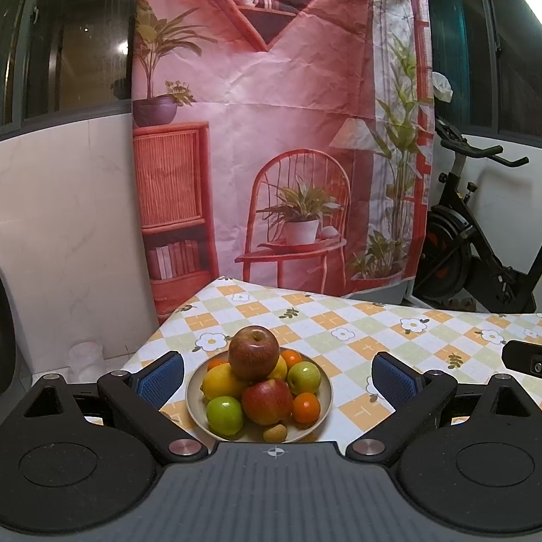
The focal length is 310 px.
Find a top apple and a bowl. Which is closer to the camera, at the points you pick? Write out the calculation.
Top apple: at (254, 352), depth ~ 35.1 cm
Bowl: at (324, 392), depth ~ 40.3 cm
Compare the depths: 35.1 < 40.3
Answer: top apple
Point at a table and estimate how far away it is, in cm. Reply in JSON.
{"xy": [429, 346], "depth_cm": 51.8}
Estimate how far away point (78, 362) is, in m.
1.087
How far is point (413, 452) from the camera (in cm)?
5.5
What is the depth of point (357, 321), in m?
0.603
